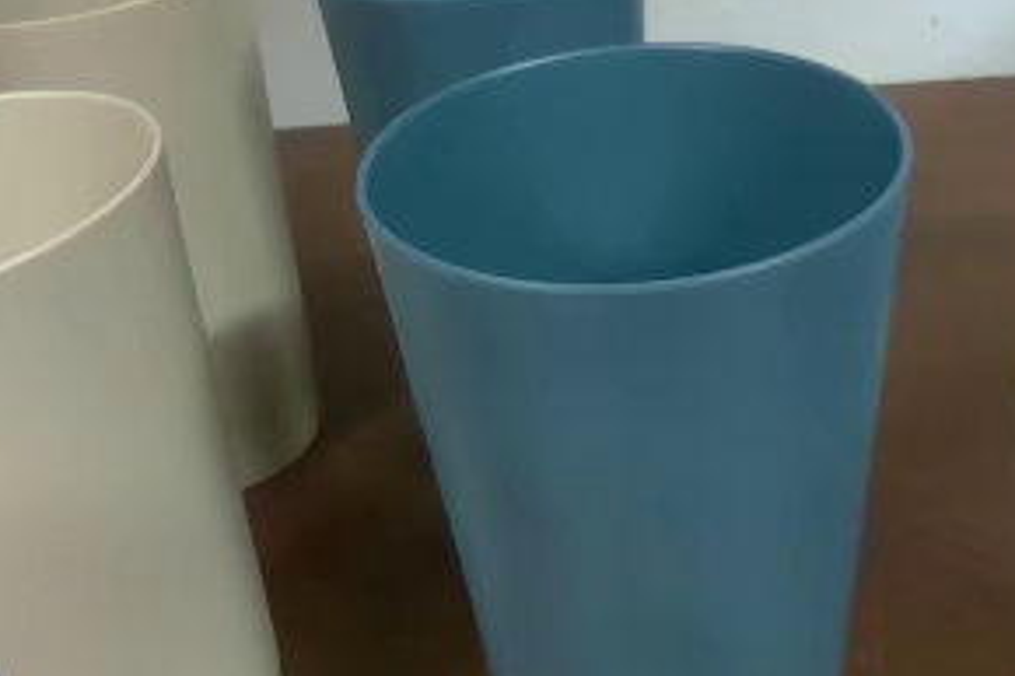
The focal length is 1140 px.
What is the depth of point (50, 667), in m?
0.213
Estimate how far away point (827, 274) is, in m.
0.162
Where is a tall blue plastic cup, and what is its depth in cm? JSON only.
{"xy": [635, 197], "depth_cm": 24.1}
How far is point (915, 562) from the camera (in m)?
0.324
